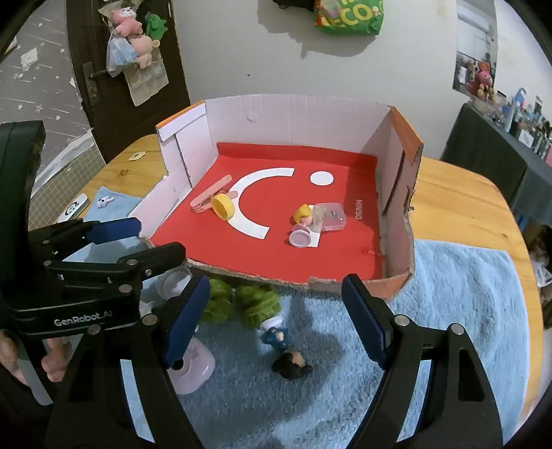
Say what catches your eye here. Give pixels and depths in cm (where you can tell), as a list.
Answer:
- pink cup (193, 370): 11.9 cm
- blue towel (466, 311)

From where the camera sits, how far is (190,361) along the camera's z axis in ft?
0.402

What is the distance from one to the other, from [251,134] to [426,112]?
1.153 meters

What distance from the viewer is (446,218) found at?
0.740ft

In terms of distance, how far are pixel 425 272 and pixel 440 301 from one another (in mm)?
35

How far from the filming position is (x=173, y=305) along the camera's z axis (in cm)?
8.0

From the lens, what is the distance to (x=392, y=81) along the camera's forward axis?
0.831 m

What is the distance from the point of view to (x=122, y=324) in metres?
0.077

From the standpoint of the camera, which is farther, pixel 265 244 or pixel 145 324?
pixel 265 244

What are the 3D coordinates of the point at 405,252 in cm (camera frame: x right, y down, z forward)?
(10.3, 2.5, 14.3)

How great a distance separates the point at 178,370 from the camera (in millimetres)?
117

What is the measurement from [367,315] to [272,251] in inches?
5.43

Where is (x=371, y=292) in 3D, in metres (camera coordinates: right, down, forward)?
(0.070, 0.052, 0.136)

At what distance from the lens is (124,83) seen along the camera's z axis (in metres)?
0.799

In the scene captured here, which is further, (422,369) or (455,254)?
(455,254)

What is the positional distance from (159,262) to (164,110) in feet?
4.850

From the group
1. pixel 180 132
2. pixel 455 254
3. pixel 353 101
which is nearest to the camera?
pixel 455 254

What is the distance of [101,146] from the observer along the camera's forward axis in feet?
2.670
